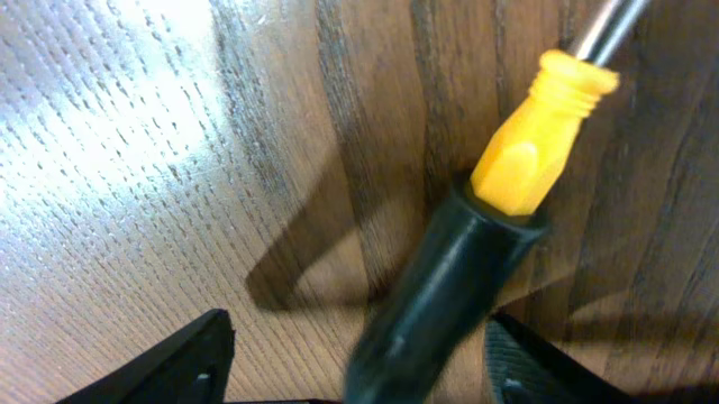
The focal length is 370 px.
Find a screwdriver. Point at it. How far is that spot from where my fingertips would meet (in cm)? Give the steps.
Where the fingertips would meet: at (359, 331), depth: about 9.5 cm
Screwdriver: at (488, 223), depth: about 6.5 cm
Forward = object depth - fingertip depth = 6.5 - 9.5 = -3.0 cm
Right of the fingertips: about 2.3 cm
Down from the fingertips: about -3.0 cm
Straight-line distance = sqrt(forward^2 + right^2 + down^2) = sqrt((-3.0)^2 + 2.3^2 + (-3.0)^2) = 4.8 cm
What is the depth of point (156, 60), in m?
0.07
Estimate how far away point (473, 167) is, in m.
0.07
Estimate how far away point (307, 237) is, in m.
0.09
